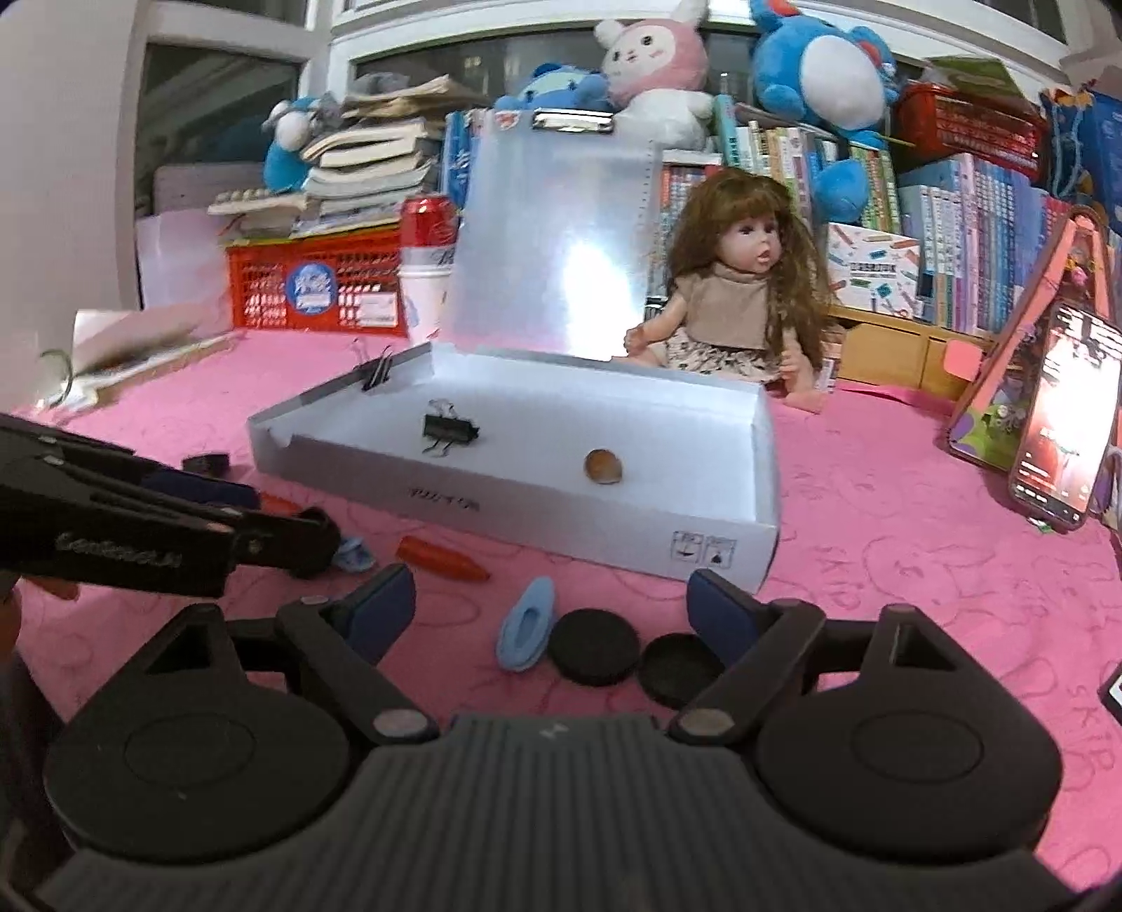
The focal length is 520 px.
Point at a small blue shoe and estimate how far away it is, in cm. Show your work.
Position in the image: (526, 623)
Endpoints: (505, 617), (550, 631)
Size in the image = sqrt((550 - 505)**2 + (631 - 617)**2) = 47 px
Actual size ~ 1.7 cm
Depth = focal length * actual size / size in the image = 520 * 1.7 / 47 = 18.8 cm
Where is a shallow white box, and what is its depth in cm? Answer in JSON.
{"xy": [534, 506], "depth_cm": 23.3}
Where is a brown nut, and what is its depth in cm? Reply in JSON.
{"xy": [604, 465], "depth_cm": 29.9}
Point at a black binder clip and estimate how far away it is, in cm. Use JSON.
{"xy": [451, 430], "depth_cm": 34.0}
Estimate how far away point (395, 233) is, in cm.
60.3
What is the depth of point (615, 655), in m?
0.176
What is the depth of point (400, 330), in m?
0.665
